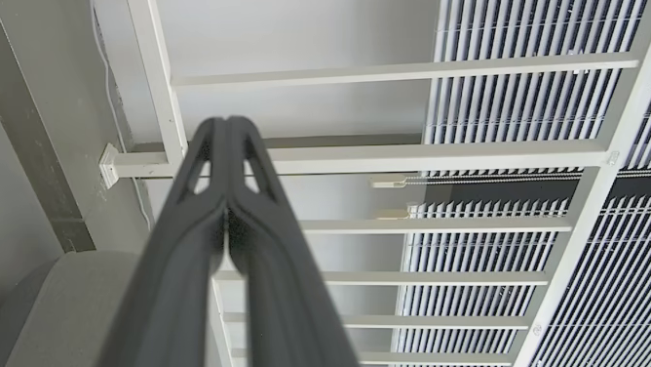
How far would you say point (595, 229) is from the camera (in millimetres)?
1291

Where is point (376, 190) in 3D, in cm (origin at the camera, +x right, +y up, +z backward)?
(11.4, -1.3, -119.0)

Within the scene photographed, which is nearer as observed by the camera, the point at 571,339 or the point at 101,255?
the point at 101,255

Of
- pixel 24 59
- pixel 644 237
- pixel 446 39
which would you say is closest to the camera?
pixel 24 59

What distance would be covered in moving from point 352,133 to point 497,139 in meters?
0.323

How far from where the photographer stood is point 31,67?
2.119 feet

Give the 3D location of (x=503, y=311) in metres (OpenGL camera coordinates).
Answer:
(0.445, -0.322, -1.423)

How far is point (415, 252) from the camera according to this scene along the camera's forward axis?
4.058 feet

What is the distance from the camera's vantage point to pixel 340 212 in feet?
4.359

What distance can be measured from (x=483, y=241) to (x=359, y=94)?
0.445 metres

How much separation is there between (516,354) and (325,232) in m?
0.613

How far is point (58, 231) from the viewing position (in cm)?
86.5

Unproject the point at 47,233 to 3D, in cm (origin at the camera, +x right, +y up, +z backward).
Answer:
(-52.4, -10.5, -84.1)

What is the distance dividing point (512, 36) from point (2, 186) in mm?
896

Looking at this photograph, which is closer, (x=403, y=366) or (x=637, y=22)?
(x=637, y=22)

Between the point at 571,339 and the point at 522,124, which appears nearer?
the point at 522,124

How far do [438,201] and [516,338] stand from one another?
461 mm

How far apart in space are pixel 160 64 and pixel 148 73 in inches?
1.19

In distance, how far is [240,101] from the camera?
1.133 m

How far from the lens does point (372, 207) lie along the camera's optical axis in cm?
131.4

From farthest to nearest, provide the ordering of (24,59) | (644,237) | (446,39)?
(644,237), (446,39), (24,59)

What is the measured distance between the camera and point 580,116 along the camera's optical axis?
103.2 cm

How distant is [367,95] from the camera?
3.762 ft
